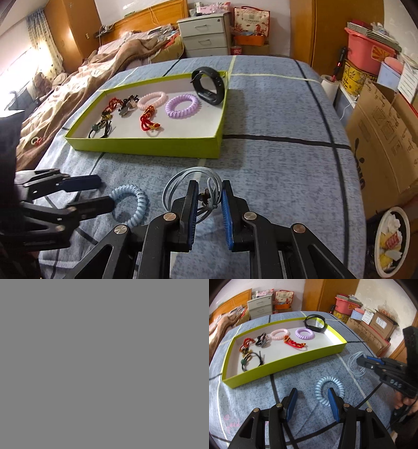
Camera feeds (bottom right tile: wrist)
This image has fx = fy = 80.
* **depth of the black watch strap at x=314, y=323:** 10 in
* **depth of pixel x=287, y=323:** 8 in
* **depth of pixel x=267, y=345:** 7 in
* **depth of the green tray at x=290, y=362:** 5 in
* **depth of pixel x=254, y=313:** 30 in
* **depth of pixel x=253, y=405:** 4 in
